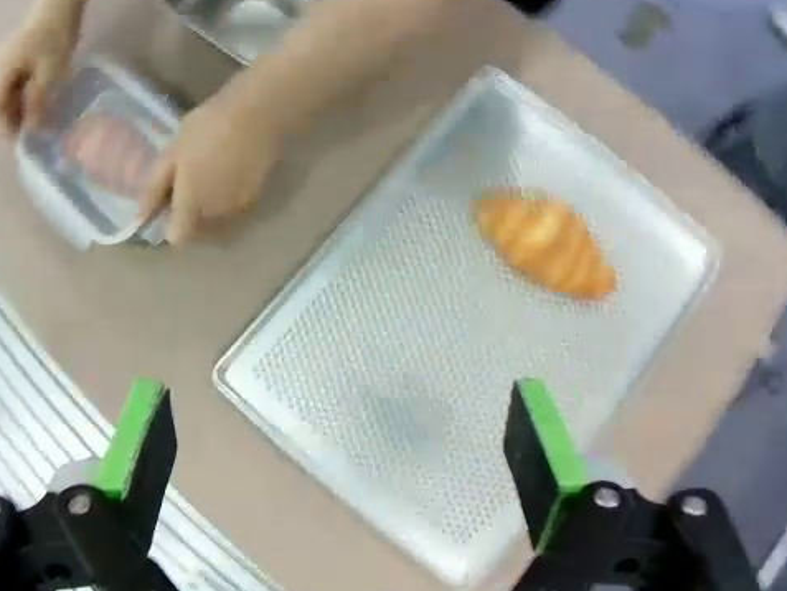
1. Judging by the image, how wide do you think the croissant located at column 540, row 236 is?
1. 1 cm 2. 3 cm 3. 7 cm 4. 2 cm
3.
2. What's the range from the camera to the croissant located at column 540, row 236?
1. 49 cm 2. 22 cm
1.
